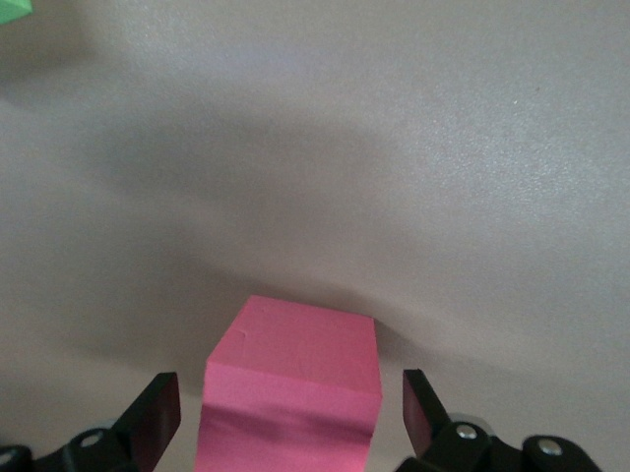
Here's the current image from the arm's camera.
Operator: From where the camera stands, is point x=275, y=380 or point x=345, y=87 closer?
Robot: point x=275, y=380
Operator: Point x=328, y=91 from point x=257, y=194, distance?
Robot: 5.3 centimeters
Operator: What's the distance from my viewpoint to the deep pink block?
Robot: 12.0 centimeters
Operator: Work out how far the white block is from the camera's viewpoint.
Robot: white block not found
